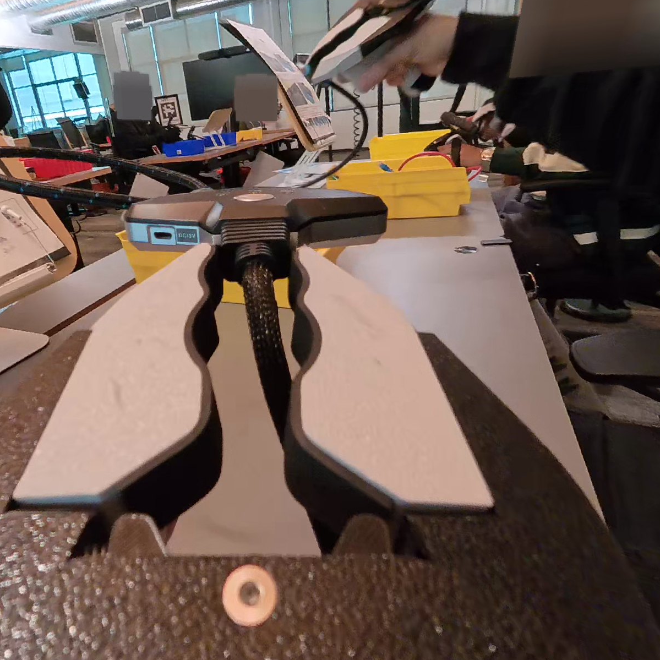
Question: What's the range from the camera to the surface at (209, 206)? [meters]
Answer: 0.150 m.

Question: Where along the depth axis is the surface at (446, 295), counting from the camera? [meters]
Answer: 0.606 m.

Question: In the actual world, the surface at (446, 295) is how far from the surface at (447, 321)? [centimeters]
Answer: 7.6 cm.

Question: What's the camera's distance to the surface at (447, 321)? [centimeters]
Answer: 54.1 cm.

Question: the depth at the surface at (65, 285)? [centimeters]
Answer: 72.0 cm.

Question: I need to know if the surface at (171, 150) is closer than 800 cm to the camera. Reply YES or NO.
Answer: YES.

